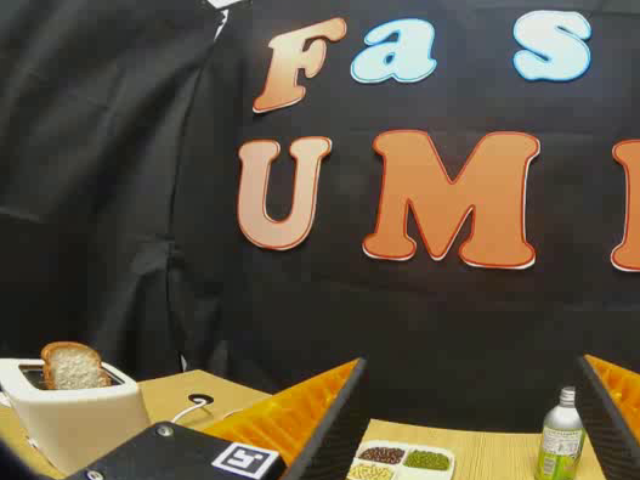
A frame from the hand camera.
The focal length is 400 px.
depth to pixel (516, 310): 692 millimeters
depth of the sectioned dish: 495 millimeters
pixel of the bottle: (560, 440)
